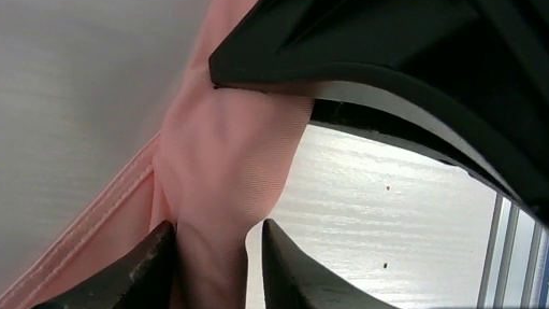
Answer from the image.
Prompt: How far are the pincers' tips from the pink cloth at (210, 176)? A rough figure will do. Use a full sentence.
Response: The gap between the jaw tips and the pink cloth at (210, 176) is about 0.03 metres.

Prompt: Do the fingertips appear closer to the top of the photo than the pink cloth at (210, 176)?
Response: No.

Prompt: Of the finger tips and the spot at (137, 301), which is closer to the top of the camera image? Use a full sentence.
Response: The finger tips are closer to the top edge than the spot at (137, 301).

